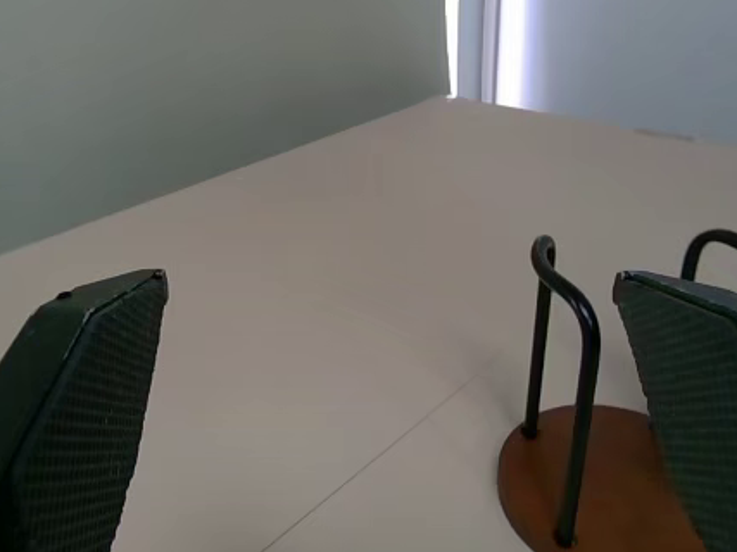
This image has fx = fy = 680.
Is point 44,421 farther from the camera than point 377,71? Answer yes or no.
no

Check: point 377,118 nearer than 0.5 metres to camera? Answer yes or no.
no

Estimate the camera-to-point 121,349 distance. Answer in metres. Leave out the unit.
0.081

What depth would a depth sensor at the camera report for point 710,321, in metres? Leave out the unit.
0.083

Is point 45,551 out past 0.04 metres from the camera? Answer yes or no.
yes

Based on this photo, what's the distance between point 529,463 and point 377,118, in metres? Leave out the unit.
0.671

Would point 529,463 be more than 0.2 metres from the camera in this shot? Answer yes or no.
yes

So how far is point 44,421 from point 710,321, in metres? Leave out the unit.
0.074

